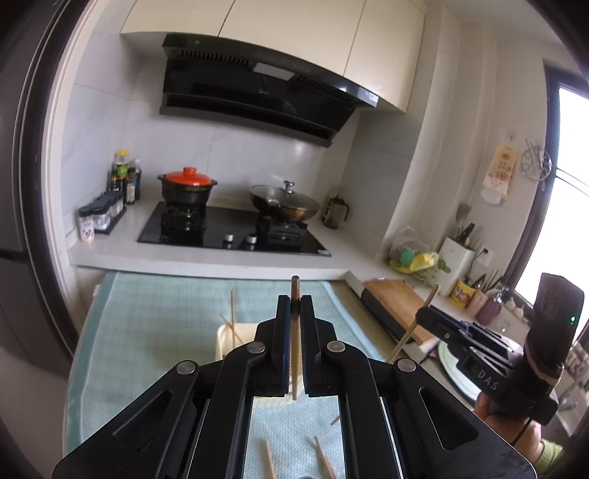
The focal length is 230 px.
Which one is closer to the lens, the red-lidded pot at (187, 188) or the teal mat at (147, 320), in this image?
teal mat

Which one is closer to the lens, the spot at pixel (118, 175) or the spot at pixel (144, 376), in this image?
spot at pixel (144, 376)

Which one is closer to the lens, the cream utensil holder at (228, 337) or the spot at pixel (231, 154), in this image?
cream utensil holder at (228, 337)

